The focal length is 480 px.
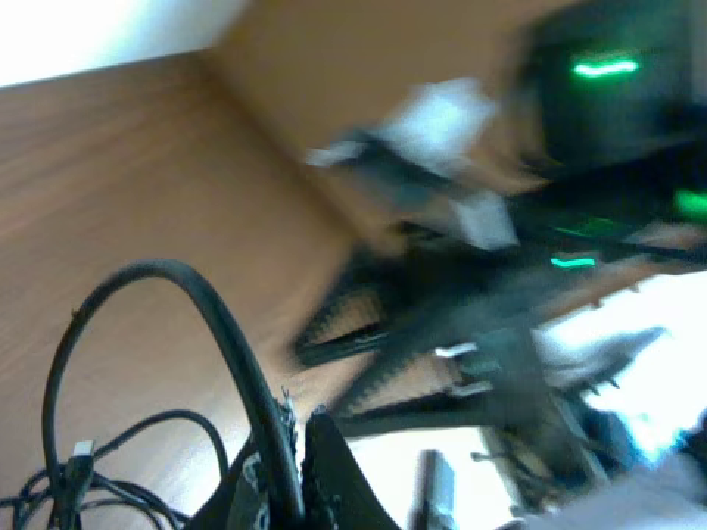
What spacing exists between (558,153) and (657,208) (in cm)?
5.2

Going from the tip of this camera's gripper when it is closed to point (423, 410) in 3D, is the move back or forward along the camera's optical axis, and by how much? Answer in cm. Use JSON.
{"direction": "forward", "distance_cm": 10.7}

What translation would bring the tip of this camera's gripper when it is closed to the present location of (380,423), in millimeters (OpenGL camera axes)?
(21, -32, -106)

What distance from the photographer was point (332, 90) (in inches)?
35.54

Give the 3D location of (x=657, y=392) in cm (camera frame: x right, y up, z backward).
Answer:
(143.9, -60.8, -240.5)

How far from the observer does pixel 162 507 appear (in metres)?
0.391

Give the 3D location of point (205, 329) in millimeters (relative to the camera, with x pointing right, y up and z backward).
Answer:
(-167, -72, -525)

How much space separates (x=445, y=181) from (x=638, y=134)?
0.081 m

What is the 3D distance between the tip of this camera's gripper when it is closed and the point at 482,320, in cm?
11.6

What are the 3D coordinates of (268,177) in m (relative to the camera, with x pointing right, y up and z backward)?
(-0.142, 0.146, -0.788)

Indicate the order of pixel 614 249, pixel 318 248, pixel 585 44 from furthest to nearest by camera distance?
pixel 318 248
pixel 614 249
pixel 585 44

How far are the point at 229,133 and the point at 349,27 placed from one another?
0.989ft

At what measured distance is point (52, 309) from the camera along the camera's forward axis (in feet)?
1.312

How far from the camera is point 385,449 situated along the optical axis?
2.183ft

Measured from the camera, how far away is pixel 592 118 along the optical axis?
0.208m

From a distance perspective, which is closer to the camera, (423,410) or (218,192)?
(423,410)

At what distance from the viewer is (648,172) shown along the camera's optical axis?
0.227 metres

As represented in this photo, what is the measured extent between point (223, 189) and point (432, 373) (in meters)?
0.542

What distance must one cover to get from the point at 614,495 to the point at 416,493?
29.5 cm

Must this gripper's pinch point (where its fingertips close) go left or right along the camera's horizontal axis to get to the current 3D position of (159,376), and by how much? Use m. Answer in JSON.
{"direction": "left", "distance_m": 0.180}

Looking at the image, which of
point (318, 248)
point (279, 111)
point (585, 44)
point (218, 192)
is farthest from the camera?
point (279, 111)

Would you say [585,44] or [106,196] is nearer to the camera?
[585,44]

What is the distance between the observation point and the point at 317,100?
916 millimetres

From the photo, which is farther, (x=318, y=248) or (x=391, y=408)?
(x=318, y=248)

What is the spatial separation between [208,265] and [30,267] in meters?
0.207

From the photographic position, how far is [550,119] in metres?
0.217

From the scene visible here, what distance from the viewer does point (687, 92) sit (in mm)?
204
